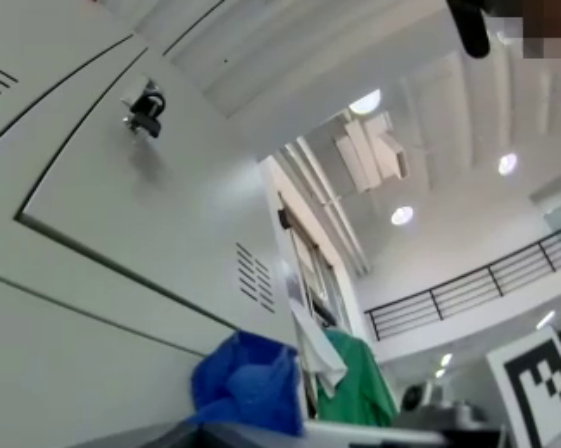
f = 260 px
Please tell me the depth of the spot at (275, 219) as seen from the camera. Maybe 2.27 m.
What's the camera depth reading for the spot at (392, 145)? That's 4.44 m.
What's the depth of the spot at (87, 209) in this frame? Roughly 0.12 m from the viewpoint.
